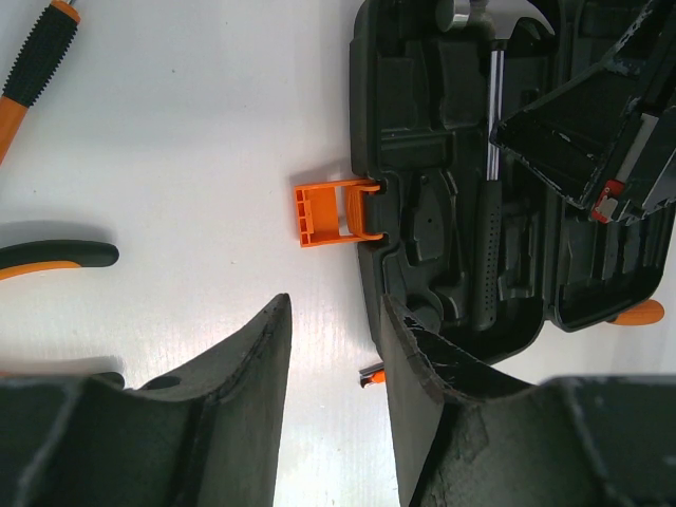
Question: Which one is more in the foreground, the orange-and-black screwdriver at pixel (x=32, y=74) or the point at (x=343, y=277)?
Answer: the orange-and-black screwdriver at pixel (x=32, y=74)

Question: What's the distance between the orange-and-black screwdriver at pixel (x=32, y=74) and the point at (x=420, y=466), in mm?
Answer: 207 millimetres

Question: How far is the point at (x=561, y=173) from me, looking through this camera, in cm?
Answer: 21.3 centimetres

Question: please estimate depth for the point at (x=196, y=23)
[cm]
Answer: 19.9 centimetres

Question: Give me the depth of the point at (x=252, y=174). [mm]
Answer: 229 millimetres

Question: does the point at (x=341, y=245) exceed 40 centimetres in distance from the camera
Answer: no

